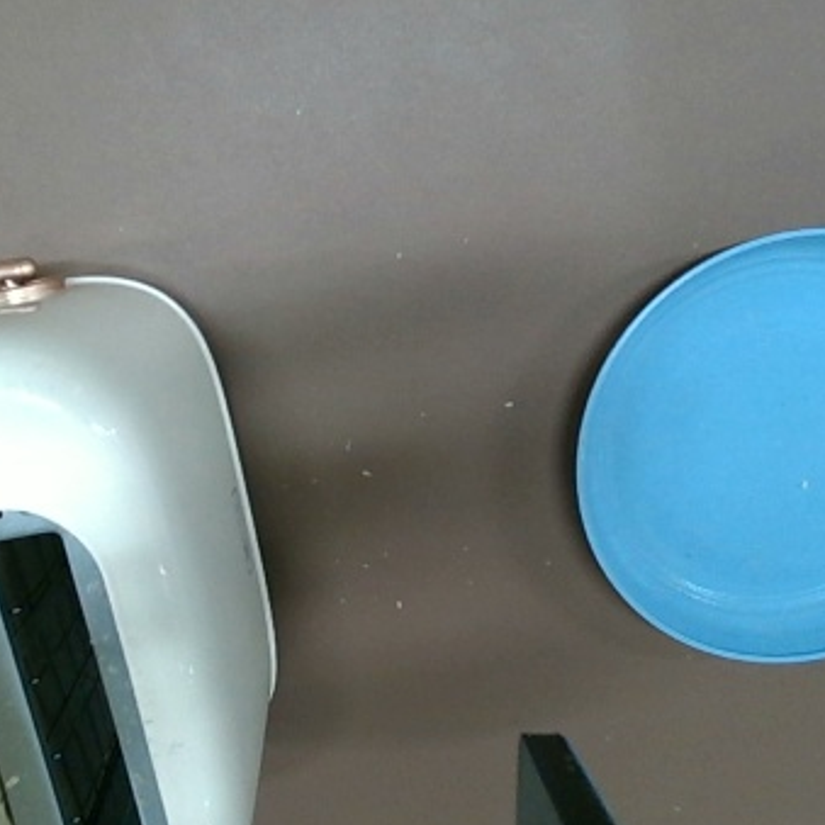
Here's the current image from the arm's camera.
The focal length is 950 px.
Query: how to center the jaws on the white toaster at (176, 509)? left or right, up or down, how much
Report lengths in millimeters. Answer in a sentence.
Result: Move the gripper 29 millimetres left and 16 millimetres up.
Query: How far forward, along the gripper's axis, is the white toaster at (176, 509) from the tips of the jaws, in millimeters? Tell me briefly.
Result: 131 millimetres or so.
